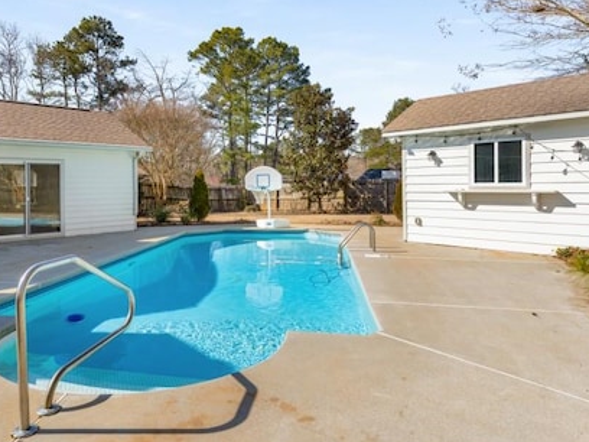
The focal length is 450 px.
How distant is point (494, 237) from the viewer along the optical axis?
10.3 m

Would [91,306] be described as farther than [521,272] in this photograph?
No

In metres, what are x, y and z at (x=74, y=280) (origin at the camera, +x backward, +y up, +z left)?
(-6.96, -0.97, 3.57)

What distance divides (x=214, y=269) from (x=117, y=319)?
366 cm

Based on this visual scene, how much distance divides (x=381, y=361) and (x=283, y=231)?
9.65 meters

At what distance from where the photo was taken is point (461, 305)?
584 cm

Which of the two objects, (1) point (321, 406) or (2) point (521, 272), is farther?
(2) point (521, 272)

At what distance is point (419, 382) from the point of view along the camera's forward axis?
360 centimetres

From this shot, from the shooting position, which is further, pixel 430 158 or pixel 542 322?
pixel 430 158

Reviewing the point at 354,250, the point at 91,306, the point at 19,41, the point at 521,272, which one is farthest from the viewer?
the point at 19,41

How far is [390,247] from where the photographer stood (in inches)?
414

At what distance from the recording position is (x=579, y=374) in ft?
12.8

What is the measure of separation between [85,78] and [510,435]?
2773 cm

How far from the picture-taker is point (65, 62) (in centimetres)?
2426

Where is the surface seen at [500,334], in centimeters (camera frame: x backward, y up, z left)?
(-480, -108, -196)

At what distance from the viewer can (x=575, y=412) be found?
329 centimetres

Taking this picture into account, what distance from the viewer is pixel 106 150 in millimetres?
12071

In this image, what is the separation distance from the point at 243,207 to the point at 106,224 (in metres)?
8.97

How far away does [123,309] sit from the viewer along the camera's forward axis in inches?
250

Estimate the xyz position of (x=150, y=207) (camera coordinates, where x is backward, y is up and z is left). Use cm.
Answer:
(-1726, 55, 573)

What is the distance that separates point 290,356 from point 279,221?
33.2 ft

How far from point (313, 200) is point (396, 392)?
1616 centimetres

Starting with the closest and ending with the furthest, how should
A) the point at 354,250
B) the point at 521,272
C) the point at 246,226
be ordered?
the point at 521,272 < the point at 354,250 < the point at 246,226
